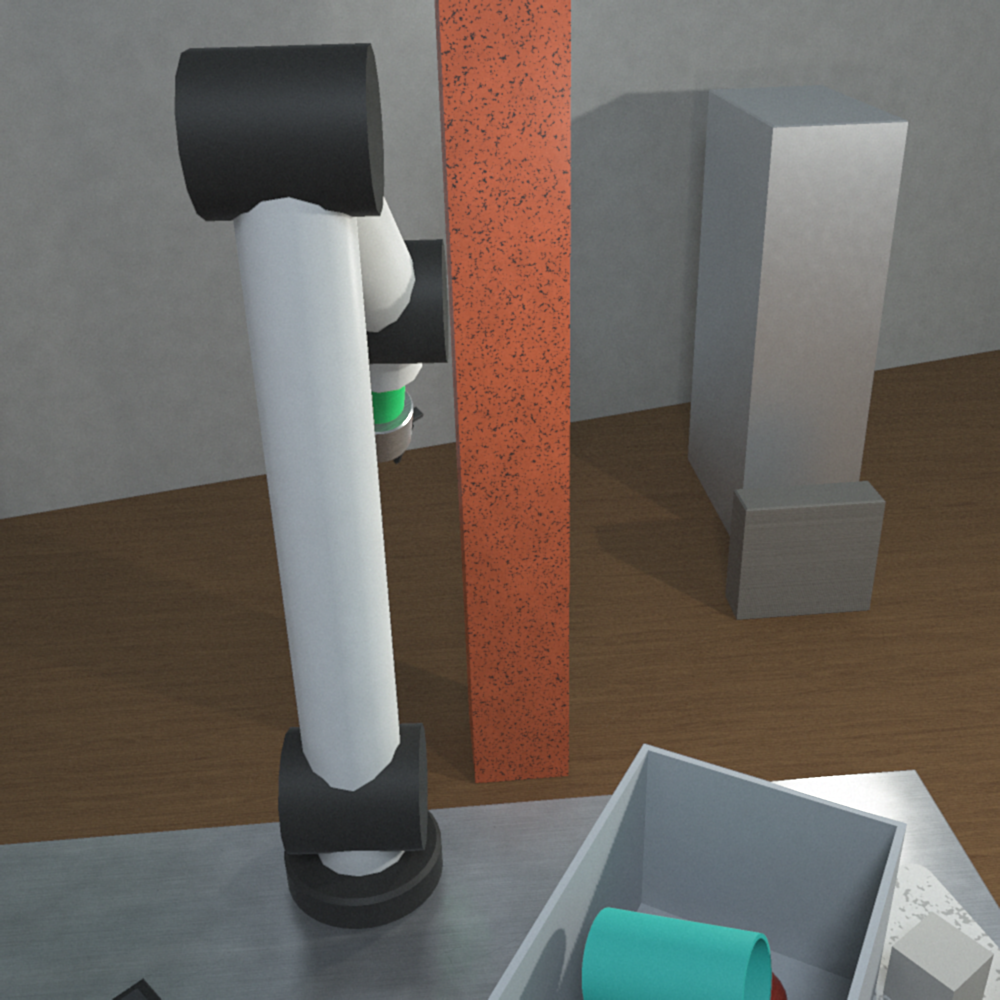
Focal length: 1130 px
Q: Tell me how far into the scene the cube at pixel (937,964) sits, measured from the camera. Give it in m. Just the number.
A: 0.84
Q: How far from the camera would you say the surface at (671,874) is? Give it in m. Just the number.
A: 0.93
Q: For my depth test, please say which of the surface at (511,146) and the surface at (703,769) is the farther object.
A: surface at (511,146)
